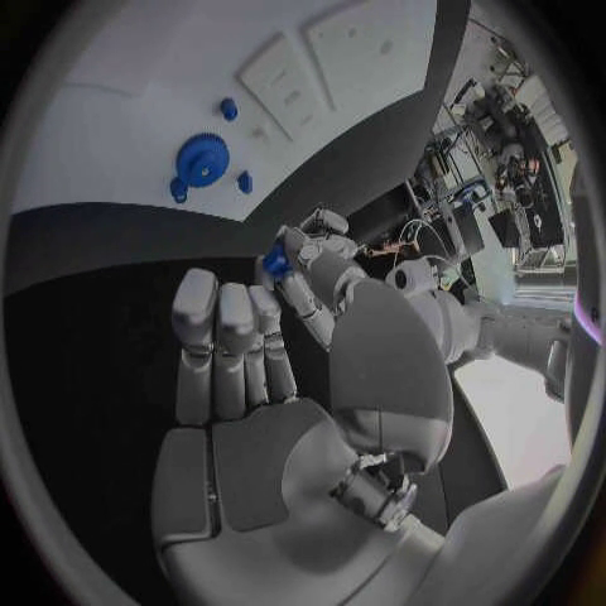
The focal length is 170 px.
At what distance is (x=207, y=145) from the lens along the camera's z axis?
0.130 metres

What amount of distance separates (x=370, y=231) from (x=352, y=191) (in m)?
1.093

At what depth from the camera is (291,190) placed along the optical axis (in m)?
0.318

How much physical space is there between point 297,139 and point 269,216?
0.638 ft

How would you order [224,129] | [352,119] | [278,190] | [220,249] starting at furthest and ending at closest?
[220,249] > [278,190] > [352,119] > [224,129]

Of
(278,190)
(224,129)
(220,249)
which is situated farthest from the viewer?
(220,249)

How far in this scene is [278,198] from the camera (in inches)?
12.86

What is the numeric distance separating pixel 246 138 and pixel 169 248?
0.221 meters

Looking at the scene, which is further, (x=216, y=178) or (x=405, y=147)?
(x=405, y=147)

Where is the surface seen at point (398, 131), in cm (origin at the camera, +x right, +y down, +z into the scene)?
(20.2, -27.6, 24.2)

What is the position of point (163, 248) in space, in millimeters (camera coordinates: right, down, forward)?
(-246, -80, 249)

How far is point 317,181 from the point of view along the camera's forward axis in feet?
1.075

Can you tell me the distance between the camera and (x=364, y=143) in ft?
0.840

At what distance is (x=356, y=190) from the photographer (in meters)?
0.453

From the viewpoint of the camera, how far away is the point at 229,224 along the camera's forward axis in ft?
1.036

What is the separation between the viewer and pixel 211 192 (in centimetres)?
20.7

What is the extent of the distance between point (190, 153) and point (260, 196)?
0.166m

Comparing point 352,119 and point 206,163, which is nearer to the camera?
point 206,163

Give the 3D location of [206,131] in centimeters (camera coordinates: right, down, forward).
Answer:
(-9.3, -13.9, 12.5)

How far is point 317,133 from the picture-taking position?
7.72 inches

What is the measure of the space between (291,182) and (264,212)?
85mm

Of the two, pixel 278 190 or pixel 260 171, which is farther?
pixel 278 190

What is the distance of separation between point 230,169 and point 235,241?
0.728ft
